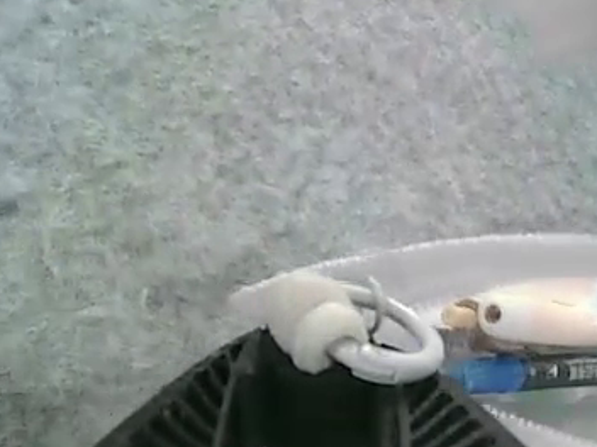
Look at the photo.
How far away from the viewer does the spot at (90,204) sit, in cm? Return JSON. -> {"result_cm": 28.3}
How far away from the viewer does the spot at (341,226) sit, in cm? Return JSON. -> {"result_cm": 31.1}
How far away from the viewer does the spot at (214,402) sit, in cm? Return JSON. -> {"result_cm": 11.6}
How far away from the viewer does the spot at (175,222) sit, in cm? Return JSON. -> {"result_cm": 28.9}
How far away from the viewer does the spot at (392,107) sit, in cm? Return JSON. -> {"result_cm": 35.6}
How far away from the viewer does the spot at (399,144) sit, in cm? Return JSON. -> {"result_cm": 34.5}
